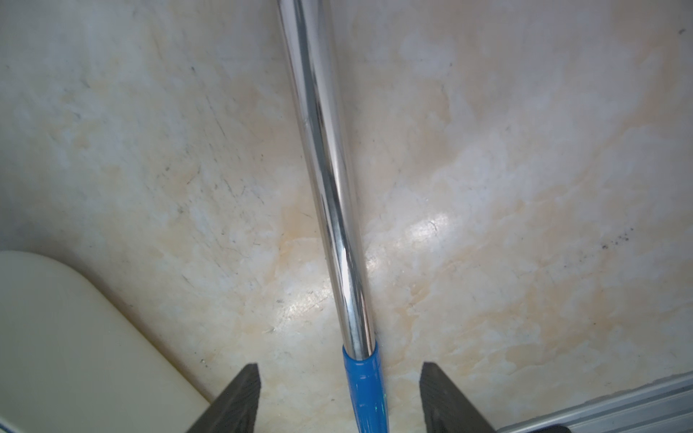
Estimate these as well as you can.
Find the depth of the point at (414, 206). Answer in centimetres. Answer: The camera is 14.4 cm from the point at (414, 206).
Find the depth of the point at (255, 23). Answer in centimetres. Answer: The camera is 11.3 cm from the point at (255, 23).
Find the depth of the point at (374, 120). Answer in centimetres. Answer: The camera is 12.6 cm from the point at (374, 120).
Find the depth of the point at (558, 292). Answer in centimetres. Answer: The camera is 16.3 cm from the point at (558, 292).
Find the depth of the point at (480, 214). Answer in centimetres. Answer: The camera is 14.4 cm from the point at (480, 214).
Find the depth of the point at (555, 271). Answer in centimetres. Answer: The camera is 15.7 cm from the point at (555, 271).
